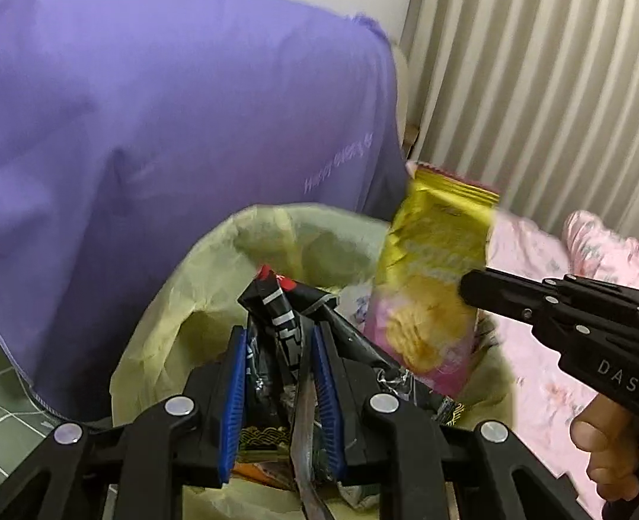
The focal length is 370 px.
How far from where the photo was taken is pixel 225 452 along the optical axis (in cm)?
6.8

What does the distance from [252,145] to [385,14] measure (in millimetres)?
1241

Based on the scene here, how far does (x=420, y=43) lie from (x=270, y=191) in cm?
164.7

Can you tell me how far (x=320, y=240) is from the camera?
0.786 ft

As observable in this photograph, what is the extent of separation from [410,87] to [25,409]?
1970 millimetres

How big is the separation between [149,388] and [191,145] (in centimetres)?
19.6

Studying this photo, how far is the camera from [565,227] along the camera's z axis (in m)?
1.418

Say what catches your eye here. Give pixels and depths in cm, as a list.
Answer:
- purple pillow [139, 132]: 22.2 cm
- crumpled black wrapper [275, 328]: 11.9 cm
- yellowish-green trash bag [258, 518]: 12.4 cm

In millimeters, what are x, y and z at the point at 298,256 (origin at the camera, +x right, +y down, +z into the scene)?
(-14, -3, 242)

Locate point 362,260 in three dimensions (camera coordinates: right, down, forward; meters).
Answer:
(0.029, 0.000, 0.246)

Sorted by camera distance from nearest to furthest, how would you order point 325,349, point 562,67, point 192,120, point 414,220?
point 325,349 → point 414,220 → point 192,120 → point 562,67

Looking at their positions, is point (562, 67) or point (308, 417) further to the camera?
point (562, 67)

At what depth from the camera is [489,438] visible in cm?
6.7

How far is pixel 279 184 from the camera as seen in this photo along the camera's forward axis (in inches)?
17.40

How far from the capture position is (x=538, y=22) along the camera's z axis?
4.050ft

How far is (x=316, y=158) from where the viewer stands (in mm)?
540

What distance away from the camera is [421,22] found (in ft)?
4.954

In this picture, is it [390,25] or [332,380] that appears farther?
[390,25]
